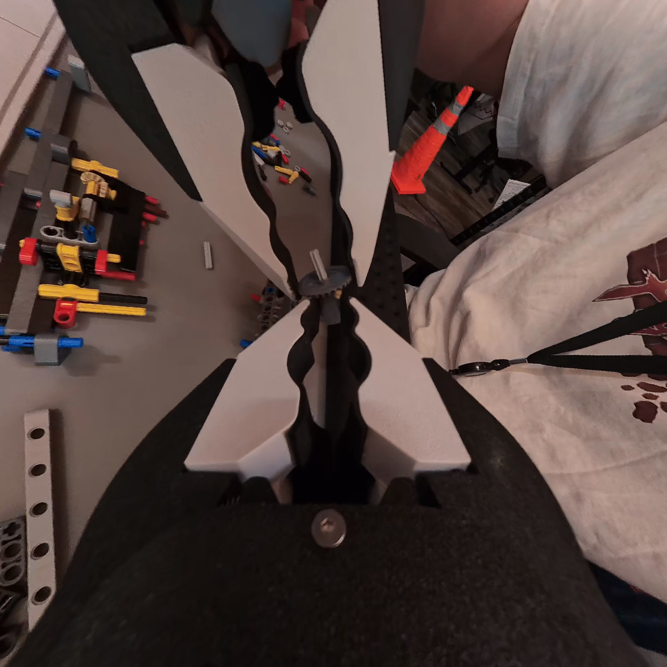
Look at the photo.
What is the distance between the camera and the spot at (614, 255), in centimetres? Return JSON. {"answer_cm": 25.1}
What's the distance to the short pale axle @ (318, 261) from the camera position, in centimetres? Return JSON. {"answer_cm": 13.7}
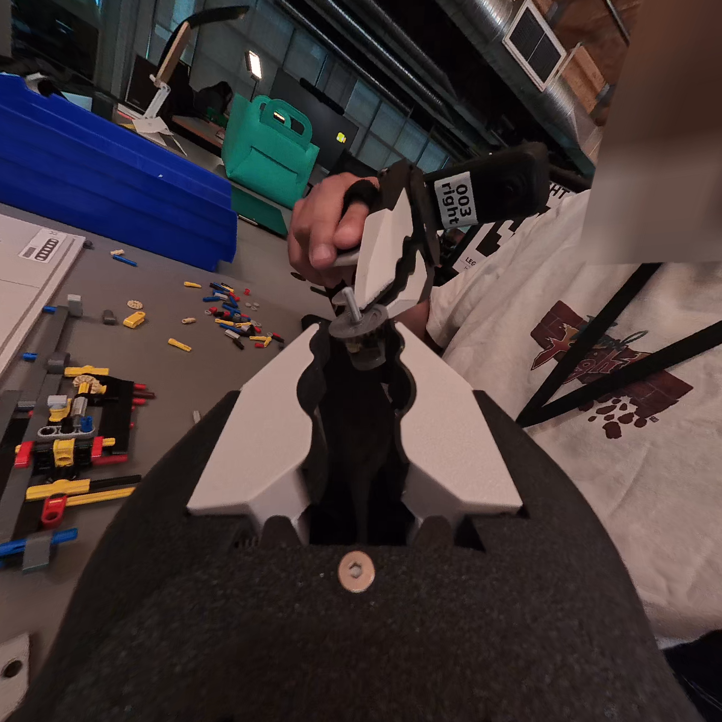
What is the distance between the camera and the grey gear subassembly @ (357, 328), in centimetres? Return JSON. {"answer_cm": 13.5}
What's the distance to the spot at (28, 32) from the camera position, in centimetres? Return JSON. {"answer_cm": 373.1}
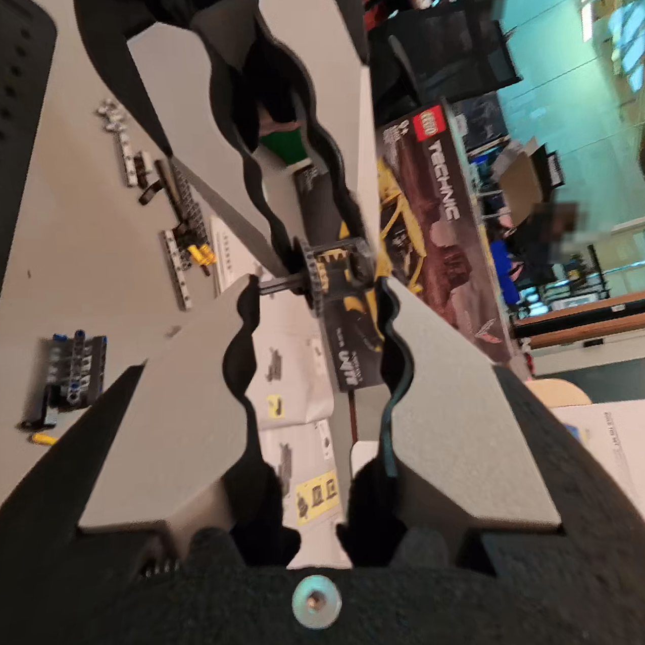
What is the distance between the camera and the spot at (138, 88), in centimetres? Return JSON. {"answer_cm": 13.7}
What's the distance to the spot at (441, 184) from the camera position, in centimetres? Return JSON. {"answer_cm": 57.8}
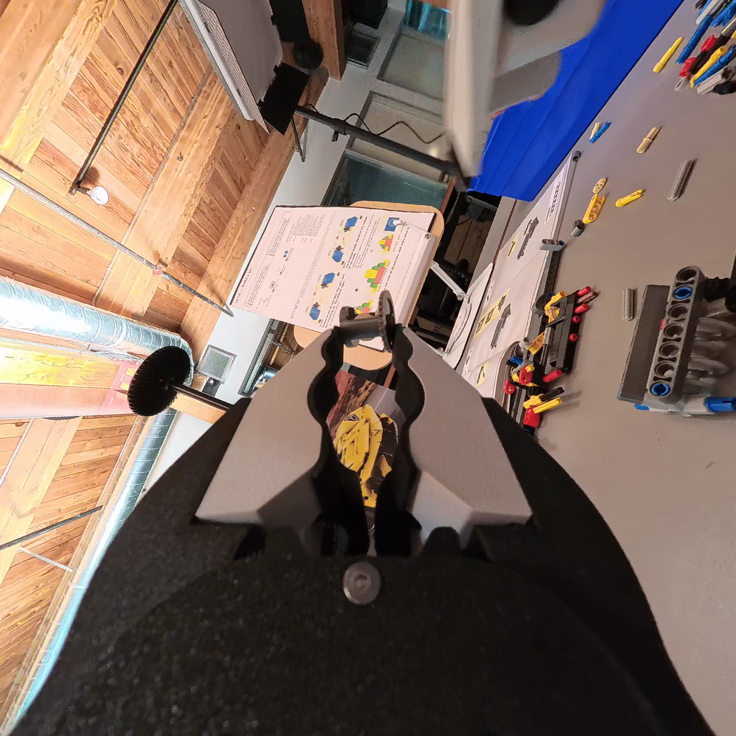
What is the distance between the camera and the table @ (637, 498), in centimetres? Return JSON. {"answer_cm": 13.8}
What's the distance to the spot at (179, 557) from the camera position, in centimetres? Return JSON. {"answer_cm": 5.6}
